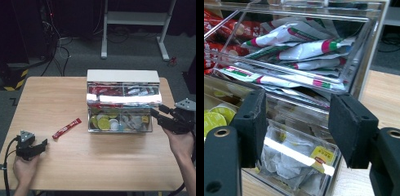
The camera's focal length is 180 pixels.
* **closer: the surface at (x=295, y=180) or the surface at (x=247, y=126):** The surface at (x=247, y=126)
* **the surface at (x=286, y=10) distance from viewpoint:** 18.1 centimetres
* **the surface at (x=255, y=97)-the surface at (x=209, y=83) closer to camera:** The surface at (x=255, y=97)
